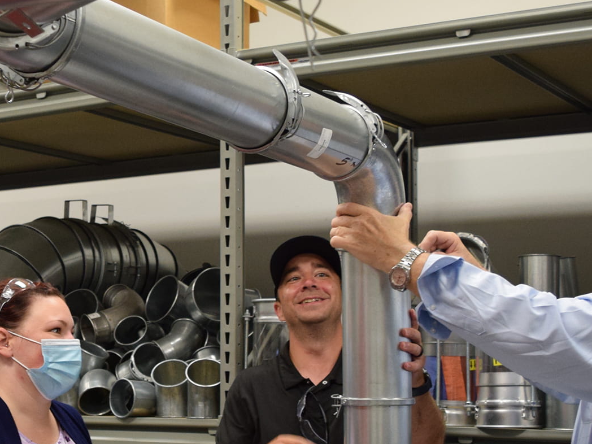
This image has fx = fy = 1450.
which one closer to camera, the cardboard box on shelf at (190, 12) or pixel (206, 234)?

The cardboard box on shelf at (190, 12)

So how far is the black baseball cap at (303, 249) from the blue surgical mask at (54, 366), in meters? Round it.

About 0.7 m

For this image, determine the depth of the blue surgical mask at (54, 366). (Unit: meters) Round it.

About 3.2 m

I'd like the distance from the camera to the black baseball cap at (303, 249). (Unit: meters) Round it.

About 3.5 m

How far from the camera would you say pixel (509, 160) is, in meters? Round it.

About 3.8 m

Compute the depth of pixel (227, 441) in camera coordinates. (Unit: meters) Round it.

About 3.3 m

What's the length of the vector from pixel (509, 160) to the cardboard box on shelf at (190, 12), in meters? Round it.

About 1.0 m

